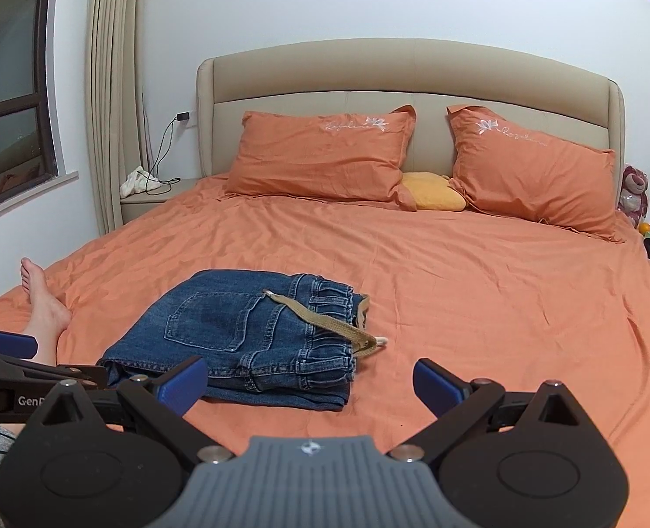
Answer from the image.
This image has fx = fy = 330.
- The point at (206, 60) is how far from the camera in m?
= 1.302
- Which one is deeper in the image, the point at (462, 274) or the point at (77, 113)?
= point at (77, 113)
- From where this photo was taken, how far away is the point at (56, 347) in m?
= 0.401
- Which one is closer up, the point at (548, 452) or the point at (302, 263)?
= point at (548, 452)
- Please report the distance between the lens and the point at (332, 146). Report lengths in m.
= 1.052
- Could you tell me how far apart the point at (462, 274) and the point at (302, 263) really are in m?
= 0.334
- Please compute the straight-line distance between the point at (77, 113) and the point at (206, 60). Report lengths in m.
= 0.747
